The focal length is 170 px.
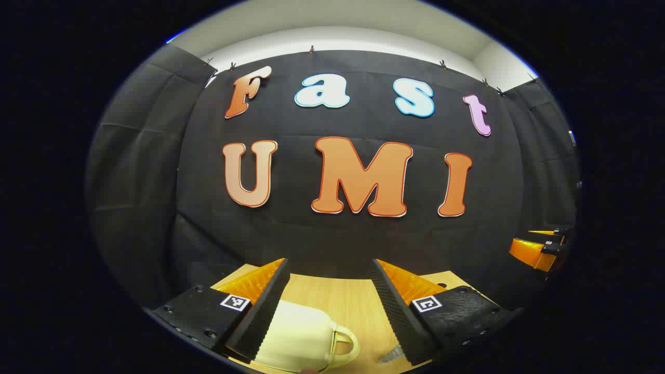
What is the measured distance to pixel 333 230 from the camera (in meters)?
0.682

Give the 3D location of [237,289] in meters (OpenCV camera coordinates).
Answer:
(-0.064, 0.077, 0.080)

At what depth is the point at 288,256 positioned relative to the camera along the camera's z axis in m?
0.720

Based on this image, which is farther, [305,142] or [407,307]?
[305,142]

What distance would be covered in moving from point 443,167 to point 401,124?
0.902ft

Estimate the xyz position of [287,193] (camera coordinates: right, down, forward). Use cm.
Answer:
(-18.3, 1.6, 66.3)

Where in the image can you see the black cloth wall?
[337,234]

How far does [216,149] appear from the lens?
64.8 centimetres

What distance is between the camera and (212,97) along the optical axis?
634 mm

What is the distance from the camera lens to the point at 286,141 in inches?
25.17

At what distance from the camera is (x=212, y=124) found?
642mm

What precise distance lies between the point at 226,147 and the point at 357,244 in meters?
0.785

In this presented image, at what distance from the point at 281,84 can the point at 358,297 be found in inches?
48.65

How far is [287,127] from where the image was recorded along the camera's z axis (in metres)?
0.633

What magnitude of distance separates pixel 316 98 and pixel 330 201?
504 millimetres

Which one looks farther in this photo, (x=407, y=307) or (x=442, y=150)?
(x=442, y=150)

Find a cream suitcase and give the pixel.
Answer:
[301,337]

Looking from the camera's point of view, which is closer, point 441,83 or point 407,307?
point 407,307

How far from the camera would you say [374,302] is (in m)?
0.604
